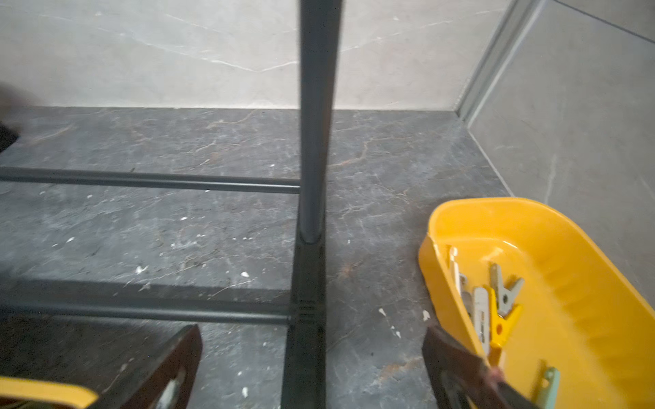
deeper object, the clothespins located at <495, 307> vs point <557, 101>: Point <557, 101>.
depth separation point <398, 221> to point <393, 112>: 6.4 in.
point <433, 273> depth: 9.5 in.
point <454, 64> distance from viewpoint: 17.4 in.
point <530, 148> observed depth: 15.3 in.
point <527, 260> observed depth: 11.2 in.
